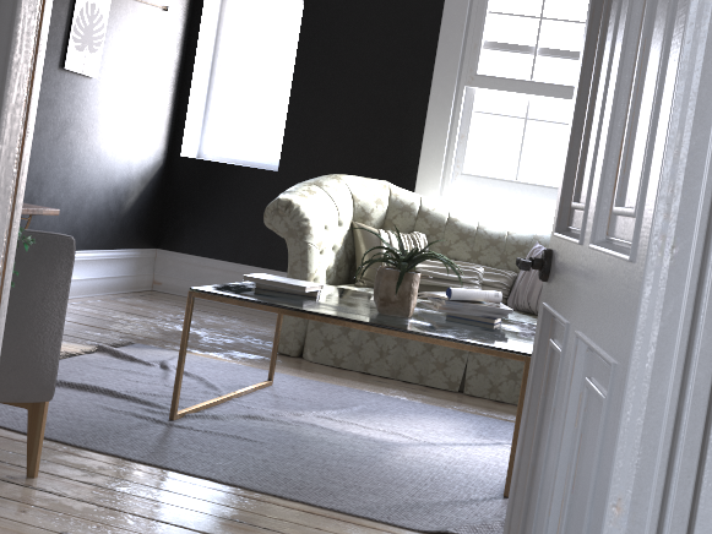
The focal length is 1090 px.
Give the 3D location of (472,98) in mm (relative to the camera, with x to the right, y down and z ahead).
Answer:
(844, -1222, 7805)

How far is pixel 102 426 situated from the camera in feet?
14.2

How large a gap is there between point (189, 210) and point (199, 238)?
0.24 meters

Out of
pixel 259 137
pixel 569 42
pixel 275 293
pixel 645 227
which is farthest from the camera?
pixel 259 137

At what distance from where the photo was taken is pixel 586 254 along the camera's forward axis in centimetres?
206

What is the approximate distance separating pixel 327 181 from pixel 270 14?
7.42 feet

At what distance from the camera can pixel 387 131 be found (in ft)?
26.5

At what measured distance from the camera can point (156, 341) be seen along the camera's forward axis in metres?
6.44

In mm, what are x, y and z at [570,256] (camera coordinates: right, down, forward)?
(446, -22, 2247)

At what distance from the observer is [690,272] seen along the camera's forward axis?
83 centimetres

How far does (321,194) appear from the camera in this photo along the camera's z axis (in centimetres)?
690

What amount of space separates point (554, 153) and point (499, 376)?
2158mm

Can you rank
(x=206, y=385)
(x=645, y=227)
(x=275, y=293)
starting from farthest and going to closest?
(x=206, y=385) > (x=275, y=293) > (x=645, y=227)

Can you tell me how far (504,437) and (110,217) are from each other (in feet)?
12.7

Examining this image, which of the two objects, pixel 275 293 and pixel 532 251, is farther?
pixel 532 251

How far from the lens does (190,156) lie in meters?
8.74

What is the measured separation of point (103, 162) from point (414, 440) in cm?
379

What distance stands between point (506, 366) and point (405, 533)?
2.67m

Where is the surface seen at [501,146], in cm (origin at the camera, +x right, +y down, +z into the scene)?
(105, -87, 778)

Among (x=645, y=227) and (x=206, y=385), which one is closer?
(x=645, y=227)

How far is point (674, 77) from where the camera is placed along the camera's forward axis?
1.54 m

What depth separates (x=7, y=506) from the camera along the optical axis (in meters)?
3.30
